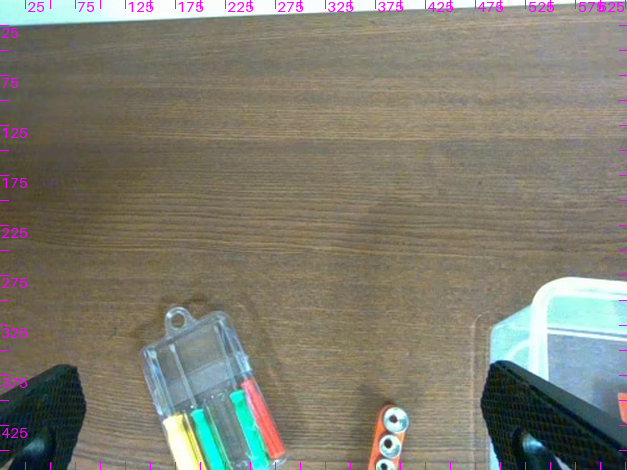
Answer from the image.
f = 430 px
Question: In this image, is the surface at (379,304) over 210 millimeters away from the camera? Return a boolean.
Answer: True

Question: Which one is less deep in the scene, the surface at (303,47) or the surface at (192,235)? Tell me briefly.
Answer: Should be the surface at (192,235).

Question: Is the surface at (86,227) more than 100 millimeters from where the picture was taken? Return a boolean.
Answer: True

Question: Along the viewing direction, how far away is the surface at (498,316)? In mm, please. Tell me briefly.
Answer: Maybe 321 millimeters.

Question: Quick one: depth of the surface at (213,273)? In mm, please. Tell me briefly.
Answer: Approximately 339 millimeters.

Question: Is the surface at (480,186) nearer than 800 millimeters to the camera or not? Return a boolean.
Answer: True

